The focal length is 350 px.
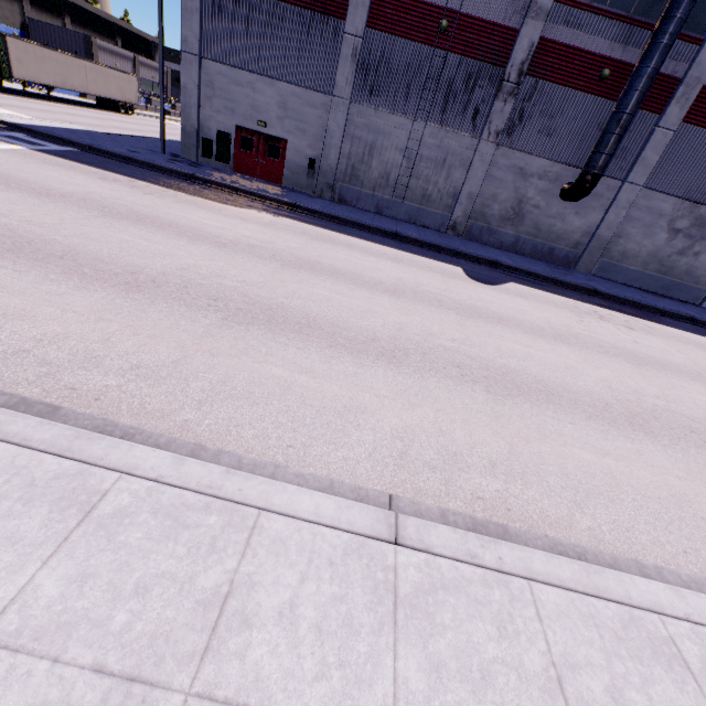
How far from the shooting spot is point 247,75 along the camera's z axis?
18.4 metres

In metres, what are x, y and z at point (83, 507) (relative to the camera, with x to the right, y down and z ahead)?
(-2.13, 1.23, 2.79)

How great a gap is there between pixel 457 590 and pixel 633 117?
21.9 meters

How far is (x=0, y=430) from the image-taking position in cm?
315

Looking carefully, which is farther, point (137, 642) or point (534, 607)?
point (534, 607)

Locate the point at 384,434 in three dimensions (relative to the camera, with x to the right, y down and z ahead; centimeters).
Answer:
(43, 111, 482)

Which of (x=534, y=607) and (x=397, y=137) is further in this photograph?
(x=397, y=137)

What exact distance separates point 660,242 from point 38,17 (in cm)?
7037

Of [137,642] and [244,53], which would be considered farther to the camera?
[244,53]

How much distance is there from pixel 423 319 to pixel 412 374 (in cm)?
282

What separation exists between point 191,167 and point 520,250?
18899 millimetres

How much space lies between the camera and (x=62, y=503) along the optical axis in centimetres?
278

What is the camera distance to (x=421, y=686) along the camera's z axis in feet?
7.75

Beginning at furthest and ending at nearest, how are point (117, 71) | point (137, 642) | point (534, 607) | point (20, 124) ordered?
point (117, 71) > point (20, 124) > point (534, 607) > point (137, 642)

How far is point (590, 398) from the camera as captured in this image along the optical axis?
734cm

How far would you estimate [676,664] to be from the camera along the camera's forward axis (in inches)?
114

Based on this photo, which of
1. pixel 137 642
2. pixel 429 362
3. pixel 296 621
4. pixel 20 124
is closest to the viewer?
pixel 137 642

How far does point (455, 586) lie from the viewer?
2994mm

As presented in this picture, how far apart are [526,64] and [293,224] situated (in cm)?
1394

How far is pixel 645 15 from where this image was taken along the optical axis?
15859mm

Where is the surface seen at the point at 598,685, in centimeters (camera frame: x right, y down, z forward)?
(183, 247, 262)

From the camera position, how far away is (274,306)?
7363 mm

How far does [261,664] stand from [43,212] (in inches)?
430
